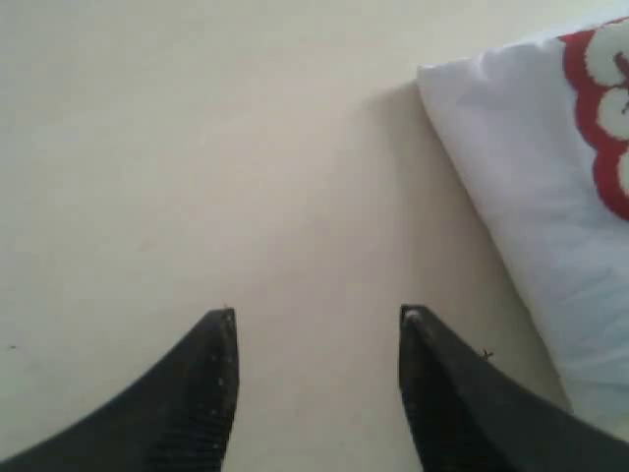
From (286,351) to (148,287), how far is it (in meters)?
0.090

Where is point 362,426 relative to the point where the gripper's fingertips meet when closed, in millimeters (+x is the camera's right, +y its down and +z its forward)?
(27, 93, 166)

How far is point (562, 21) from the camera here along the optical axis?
40.2 cm

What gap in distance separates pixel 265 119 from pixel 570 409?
0.273 meters

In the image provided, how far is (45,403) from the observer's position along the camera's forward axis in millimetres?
262

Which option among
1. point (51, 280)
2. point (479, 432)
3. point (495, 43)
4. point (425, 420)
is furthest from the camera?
point (495, 43)

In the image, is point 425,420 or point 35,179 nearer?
point 425,420

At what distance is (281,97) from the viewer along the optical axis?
13.33 inches

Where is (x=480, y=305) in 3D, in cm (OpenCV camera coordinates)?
(11.0, 6.0, 32.0)

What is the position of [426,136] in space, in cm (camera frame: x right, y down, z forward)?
(8.2, -5.6, 35.0)

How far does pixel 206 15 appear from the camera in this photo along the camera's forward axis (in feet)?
1.137

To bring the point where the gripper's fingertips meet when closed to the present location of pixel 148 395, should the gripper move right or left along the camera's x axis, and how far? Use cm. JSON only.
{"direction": "left", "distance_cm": 2.8}

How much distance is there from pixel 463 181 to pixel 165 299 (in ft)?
0.683

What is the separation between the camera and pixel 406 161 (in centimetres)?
34.1

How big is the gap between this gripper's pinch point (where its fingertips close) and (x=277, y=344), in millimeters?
179

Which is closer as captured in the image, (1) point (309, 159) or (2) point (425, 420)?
(2) point (425, 420)

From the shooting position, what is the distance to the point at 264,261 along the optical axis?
11.96 inches

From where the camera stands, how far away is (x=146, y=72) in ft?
1.071

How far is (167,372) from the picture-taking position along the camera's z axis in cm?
8.6

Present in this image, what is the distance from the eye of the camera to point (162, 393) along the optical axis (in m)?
0.079

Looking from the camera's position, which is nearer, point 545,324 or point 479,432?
point 479,432

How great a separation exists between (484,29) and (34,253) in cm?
35.6

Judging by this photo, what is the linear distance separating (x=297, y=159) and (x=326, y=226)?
0.165ft

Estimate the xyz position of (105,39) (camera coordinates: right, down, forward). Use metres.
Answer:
(-0.139, -0.117, 0.328)

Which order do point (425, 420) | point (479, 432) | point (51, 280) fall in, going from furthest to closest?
point (51, 280)
point (425, 420)
point (479, 432)

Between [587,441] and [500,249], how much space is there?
0.268 m

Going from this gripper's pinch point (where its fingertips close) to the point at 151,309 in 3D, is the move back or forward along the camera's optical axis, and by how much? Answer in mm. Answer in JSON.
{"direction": "forward", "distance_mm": 165}
